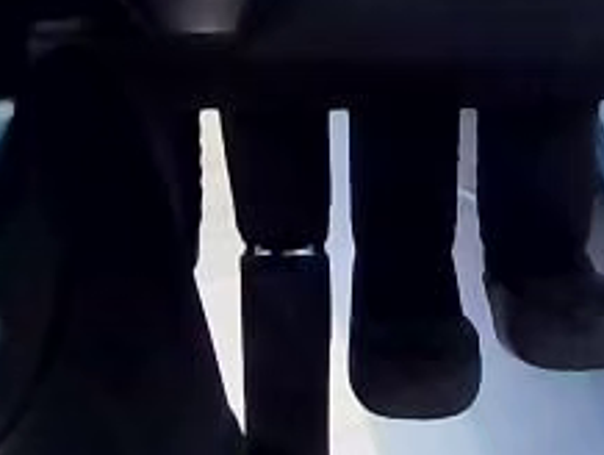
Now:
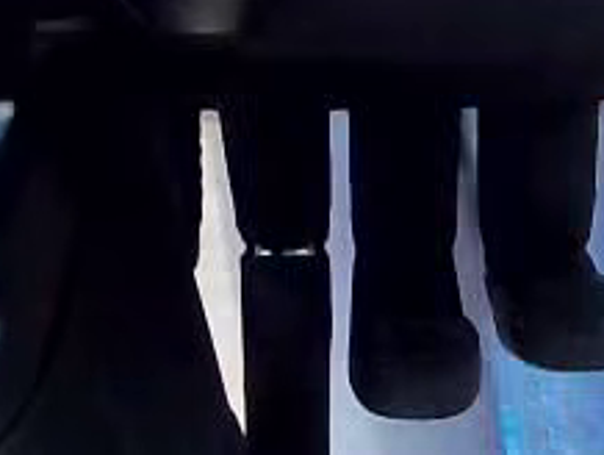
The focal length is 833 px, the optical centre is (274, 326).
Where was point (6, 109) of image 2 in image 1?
on the gripper
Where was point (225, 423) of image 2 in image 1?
on the gripper
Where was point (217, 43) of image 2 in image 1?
on the gripper
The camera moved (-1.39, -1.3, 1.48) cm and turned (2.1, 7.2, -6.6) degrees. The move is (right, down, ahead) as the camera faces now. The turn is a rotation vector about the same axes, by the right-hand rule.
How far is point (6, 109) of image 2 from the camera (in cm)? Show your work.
Match in image 1: it moves with the camera, so can't triangulate
Depth by eye ≈ 5.4 cm
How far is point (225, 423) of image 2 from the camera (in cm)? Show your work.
Match in image 1: it moves with the camera, so can't triangulate
Depth by eye ≈ 8.1 cm
